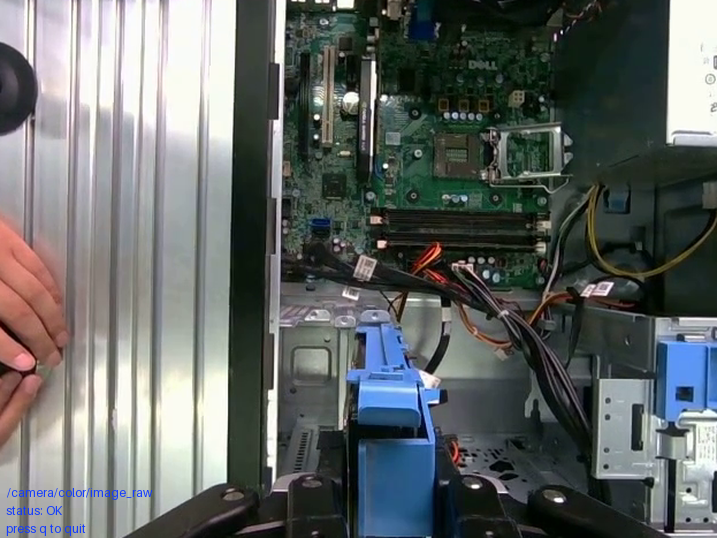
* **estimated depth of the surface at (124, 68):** 41.7 centimeters
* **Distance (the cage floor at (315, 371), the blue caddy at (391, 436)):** 29.5 centimeters
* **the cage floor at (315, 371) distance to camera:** 41.8 centimeters
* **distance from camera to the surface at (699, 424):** 27.2 centimeters
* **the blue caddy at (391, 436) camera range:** 13.1 centimeters
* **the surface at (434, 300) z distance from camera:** 42.5 centimeters
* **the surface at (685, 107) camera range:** 28.2 centimeters
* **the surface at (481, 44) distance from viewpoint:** 41.4 centimeters
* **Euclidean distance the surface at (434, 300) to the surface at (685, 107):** 23.3 centimeters
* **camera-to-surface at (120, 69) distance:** 41.6 centimeters
